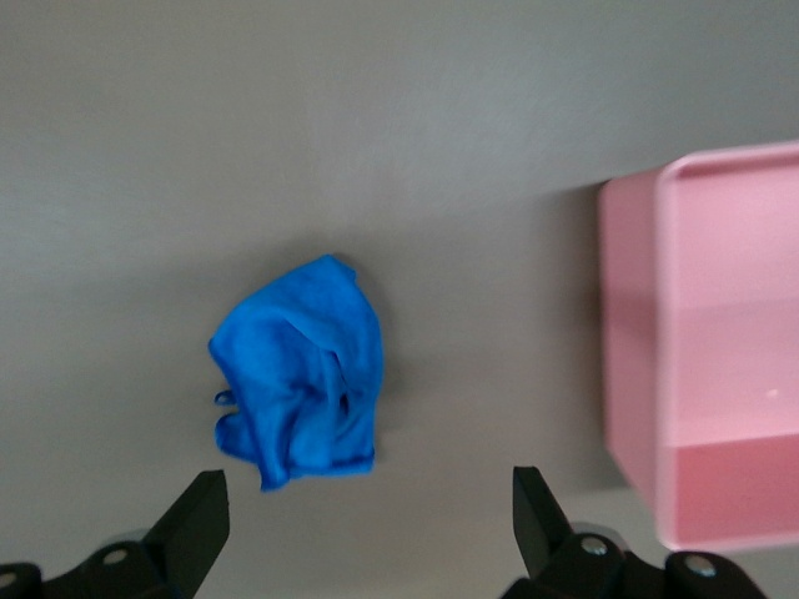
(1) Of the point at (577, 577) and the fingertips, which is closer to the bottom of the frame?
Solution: the point at (577, 577)
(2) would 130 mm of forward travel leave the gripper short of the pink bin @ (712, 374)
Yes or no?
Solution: yes
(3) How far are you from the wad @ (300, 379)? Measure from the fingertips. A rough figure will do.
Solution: 179 mm
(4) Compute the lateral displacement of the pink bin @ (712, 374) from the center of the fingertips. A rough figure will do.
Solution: 253 mm right
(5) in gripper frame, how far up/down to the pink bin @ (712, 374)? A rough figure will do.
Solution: 21 mm down
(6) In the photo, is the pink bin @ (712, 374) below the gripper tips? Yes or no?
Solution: no
